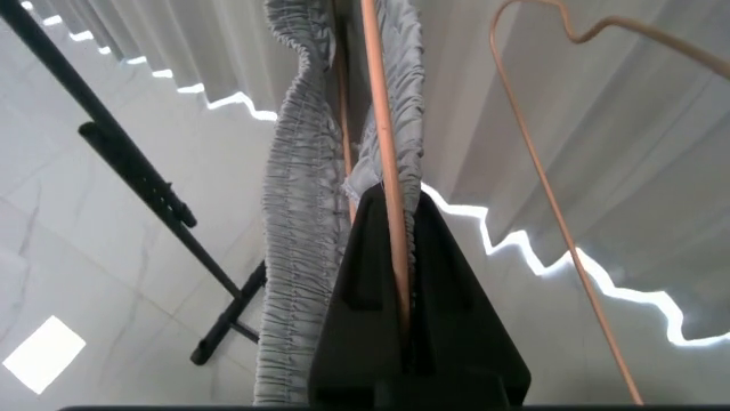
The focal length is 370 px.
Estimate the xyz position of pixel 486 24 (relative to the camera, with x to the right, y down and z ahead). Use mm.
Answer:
(248, -360, 728)

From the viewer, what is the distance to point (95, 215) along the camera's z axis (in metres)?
1.23

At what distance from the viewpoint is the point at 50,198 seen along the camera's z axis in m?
1.26

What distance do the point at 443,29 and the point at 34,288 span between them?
1352mm

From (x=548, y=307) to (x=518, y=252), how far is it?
183 millimetres

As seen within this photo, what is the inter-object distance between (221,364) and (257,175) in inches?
24.94

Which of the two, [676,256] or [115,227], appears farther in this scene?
[115,227]

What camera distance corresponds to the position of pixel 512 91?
805 millimetres

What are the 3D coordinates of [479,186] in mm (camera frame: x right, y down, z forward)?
(359, -58, 1122)

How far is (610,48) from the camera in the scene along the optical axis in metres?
0.63

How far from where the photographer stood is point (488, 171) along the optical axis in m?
1.05

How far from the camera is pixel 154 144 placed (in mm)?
1399

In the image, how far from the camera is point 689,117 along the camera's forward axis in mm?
640

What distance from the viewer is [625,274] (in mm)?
1057

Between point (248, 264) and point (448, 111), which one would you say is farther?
point (248, 264)

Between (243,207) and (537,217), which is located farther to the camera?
(243,207)

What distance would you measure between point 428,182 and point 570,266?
52.0 centimetres

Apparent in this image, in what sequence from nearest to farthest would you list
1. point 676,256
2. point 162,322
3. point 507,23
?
point 507,23, point 676,256, point 162,322

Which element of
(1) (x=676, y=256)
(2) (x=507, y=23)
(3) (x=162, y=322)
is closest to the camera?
(2) (x=507, y=23)

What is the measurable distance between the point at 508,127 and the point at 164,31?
1217 mm

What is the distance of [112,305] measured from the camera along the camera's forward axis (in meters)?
1.09

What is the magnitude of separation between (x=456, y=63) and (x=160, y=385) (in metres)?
1.12

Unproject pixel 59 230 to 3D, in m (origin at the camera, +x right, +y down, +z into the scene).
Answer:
(-0.993, 0.080, 1.200)
